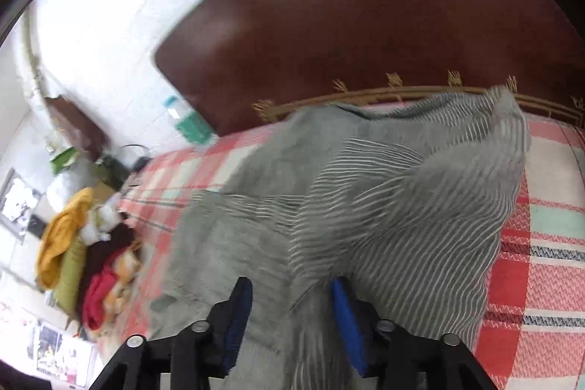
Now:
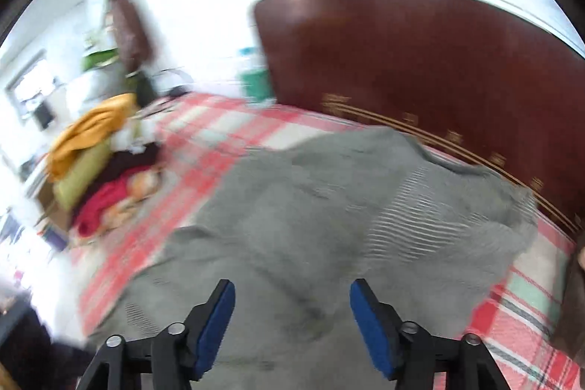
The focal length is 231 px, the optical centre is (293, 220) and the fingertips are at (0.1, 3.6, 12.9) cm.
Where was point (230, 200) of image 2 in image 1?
[184, 256]
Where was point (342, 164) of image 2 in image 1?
[281, 169]
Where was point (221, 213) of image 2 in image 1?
[181, 272]
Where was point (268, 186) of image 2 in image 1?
[212, 229]
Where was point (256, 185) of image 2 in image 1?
[202, 232]
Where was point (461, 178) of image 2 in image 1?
[419, 120]
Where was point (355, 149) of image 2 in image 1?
[287, 146]
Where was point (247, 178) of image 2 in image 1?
[194, 228]
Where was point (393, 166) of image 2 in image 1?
[327, 146]
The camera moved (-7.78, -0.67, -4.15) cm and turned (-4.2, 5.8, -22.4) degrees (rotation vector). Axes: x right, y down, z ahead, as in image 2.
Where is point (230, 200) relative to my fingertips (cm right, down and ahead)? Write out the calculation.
Same point in image 1: (184, 256)
Lens distortion: too large to triangulate
Estimated depth ≈ 28.0 cm
Right of the camera ≈ -7.9 cm
Down from the camera ≈ -2.6 cm
Offset = (right, down, depth) − fingertips = (-7.9, -2.6, 28.0) − (0.1, 3.6, 12.9) = (-8.0, -6.2, 15.1) cm
Would closing now pinch that exact spot? no
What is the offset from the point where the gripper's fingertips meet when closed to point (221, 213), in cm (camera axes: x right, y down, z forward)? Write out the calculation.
Same point in image 1: (181, 272)
Lens distortion: too large to triangulate
Estimated depth ≈ 27.2 cm
Right of the camera ≈ -8.8 cm
Down from the camera ≈ -0.8 cm
Offset = (right, down, depth) − fingertips = (-8.8, -0.8, 27.2) − (0.1, 3.6, 12.9) = (-8.9, -4.4, 14.3) cm
Would closing now pinch that exact spot? no
